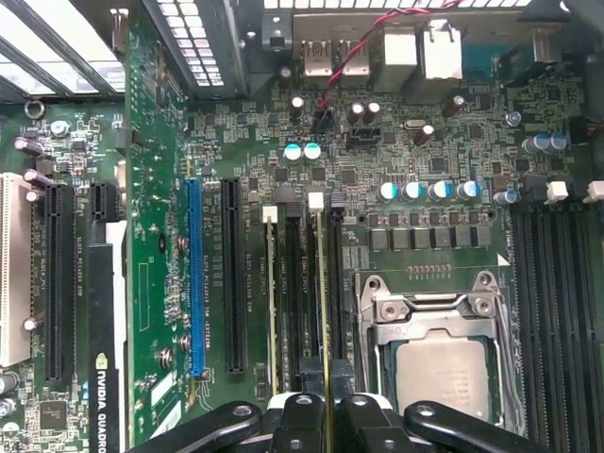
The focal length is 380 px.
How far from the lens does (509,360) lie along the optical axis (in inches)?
7.13

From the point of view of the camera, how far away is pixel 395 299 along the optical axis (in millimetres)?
178

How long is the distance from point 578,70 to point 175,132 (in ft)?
0.69

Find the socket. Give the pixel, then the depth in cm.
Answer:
[439,369], 17.5 cm

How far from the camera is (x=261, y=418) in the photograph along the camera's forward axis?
100 millimetres

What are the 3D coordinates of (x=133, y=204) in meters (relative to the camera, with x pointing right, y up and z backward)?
(-0.051, 0.008, -0.113)

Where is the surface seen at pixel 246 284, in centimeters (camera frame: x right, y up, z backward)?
(-2.6, -2.5, -18.1)

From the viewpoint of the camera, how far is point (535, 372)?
0.18 meters

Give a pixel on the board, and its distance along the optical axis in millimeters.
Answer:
(151, 237), 125 millimeters

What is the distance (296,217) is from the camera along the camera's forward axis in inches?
6.51

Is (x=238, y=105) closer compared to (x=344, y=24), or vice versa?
(x=344, y=24)

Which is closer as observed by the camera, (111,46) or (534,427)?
(111,46)

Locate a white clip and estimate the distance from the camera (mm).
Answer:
[316,200], 167 mm

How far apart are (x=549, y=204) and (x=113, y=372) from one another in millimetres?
194

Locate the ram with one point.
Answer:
[323, 284]

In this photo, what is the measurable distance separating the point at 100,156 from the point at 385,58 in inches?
5.62

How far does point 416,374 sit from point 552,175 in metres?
0.12

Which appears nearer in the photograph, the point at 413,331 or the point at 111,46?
the point at 111,46

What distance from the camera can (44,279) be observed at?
0.570 ft

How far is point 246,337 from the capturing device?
17.9 cm

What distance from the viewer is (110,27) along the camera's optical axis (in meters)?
0.13
